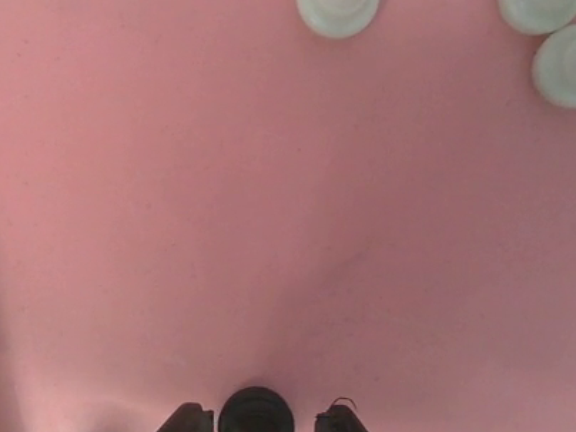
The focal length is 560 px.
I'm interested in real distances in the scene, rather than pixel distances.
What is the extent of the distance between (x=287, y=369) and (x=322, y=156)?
0.04 metres

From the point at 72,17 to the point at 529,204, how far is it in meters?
0.10

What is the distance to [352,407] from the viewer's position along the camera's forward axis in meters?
0.12

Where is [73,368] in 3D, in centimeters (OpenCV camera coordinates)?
(-4.5, 3.2, 11.3)

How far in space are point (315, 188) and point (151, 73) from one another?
4.0cm

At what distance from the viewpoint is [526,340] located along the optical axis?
4.69 inches

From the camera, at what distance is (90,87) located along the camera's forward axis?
0.11 meters

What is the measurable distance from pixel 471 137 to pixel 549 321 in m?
0.04

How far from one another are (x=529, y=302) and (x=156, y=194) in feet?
0.27

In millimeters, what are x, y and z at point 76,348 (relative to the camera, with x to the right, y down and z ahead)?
(-44, 27, 112)

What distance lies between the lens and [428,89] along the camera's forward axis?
0.377 ft

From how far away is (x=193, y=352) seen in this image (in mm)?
114

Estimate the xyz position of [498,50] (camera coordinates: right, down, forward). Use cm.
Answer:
(4.2, -3.3, 11.5)

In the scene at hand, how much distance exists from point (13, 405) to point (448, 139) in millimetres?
105

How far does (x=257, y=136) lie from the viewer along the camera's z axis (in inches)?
4.45

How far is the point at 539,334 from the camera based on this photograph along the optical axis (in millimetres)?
119

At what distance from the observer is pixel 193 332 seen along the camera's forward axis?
114 millimetres

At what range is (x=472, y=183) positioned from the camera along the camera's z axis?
116 mm
